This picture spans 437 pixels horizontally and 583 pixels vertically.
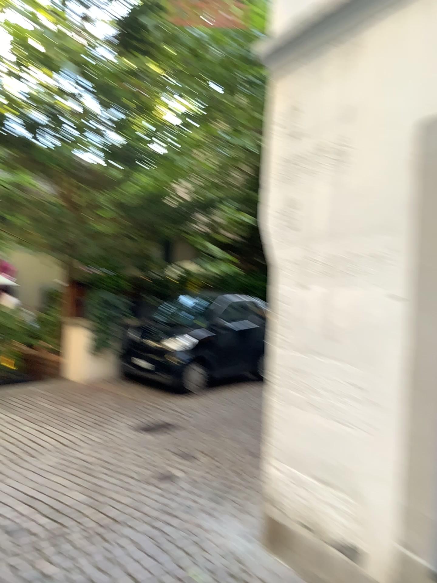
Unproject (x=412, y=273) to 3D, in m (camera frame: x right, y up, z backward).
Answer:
(0.79, 0.05, -1.97)

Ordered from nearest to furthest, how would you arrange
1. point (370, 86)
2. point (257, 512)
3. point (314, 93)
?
point (370, 86) < point (314, 93) < point (257, 512)

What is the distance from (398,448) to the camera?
78.5 inches

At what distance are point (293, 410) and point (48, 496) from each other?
1926 millimetres

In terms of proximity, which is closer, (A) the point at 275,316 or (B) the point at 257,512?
(A) the point at 275,316

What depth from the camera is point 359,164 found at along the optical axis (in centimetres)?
227

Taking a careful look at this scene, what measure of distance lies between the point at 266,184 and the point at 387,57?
94 centimetres

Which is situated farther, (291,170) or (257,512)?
(257,512)

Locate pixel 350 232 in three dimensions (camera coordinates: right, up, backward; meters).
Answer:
(0.63, 0.25, -2.29)

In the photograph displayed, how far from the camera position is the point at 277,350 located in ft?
8.79

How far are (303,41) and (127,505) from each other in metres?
3.04

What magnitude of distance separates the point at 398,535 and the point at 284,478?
73cm

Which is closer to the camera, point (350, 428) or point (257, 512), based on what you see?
point (350, 428)

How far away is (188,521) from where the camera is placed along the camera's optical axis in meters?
3.01

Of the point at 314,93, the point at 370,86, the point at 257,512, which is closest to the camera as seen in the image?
the point at 370,86

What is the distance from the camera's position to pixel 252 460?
4.29 metres

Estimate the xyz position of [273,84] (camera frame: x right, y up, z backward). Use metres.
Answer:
(0.32, 1.17, -2.84)

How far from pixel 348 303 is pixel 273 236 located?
0.66 meters

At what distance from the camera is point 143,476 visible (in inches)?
149

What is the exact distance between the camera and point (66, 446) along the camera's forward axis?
14.6ft

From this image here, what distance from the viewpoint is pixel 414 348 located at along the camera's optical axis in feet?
6.40

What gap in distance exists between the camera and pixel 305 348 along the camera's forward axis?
2508 millimetres

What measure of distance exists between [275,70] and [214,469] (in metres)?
3.02
